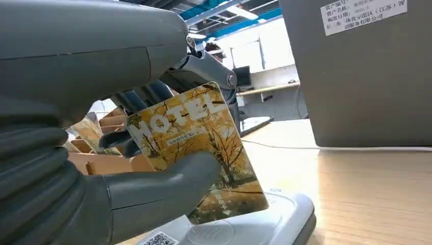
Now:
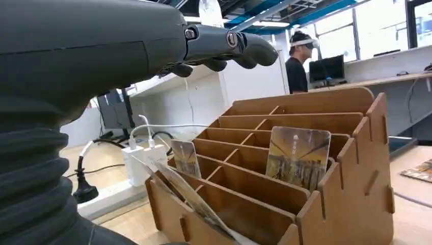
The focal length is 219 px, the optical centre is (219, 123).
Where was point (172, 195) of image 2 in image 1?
[78, 151]
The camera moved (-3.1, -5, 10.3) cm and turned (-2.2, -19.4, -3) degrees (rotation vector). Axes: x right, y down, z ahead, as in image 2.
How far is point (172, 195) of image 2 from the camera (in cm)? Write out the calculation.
Match in image 1: (78, 151)
Lens distortion: small
Corrected for the turn = (78, 151) rotated by (2.2, 19.4, 3) degrees = (166, 135)
Shift in y = 135 - 195 = -60 px
Pixels from centre = 135 - 123 = 12 px
Depth = (focal length * move down - pixels from centre * move ahead) / shift = (219 * (-5) - 12 * 10.3) / (-60) = (-1095 - 123.6) / (-60) = -1218.6 / (-60) = 20.3 cm
